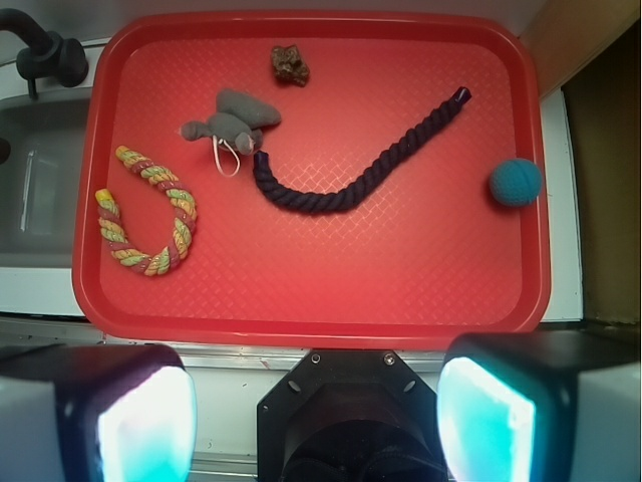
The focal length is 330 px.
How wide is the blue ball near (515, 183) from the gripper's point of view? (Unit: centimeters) 4.0 cm.
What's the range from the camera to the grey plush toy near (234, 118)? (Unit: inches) 10.4 in.
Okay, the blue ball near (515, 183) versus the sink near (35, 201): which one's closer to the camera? The blue ball.
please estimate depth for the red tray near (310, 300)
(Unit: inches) 11.1 in.
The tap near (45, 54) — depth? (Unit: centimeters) 27.3 cm.
